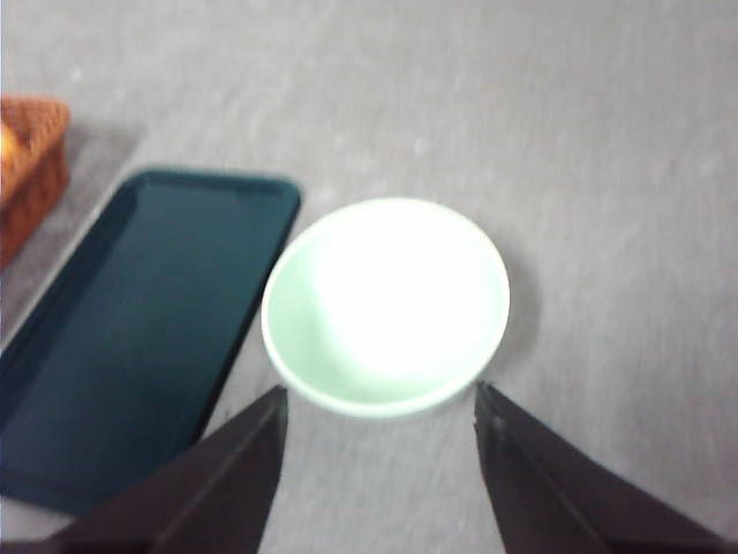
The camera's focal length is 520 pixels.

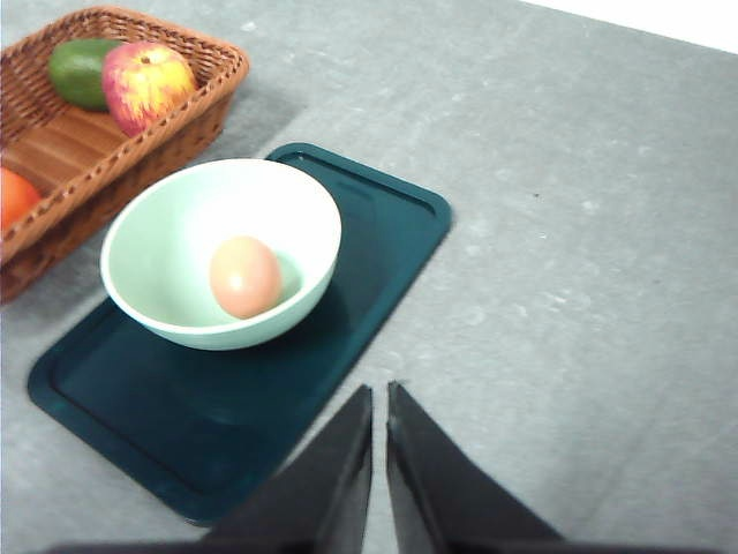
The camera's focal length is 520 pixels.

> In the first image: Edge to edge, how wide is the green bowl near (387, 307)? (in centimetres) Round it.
14 cm
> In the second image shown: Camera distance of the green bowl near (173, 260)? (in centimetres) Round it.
33 cm
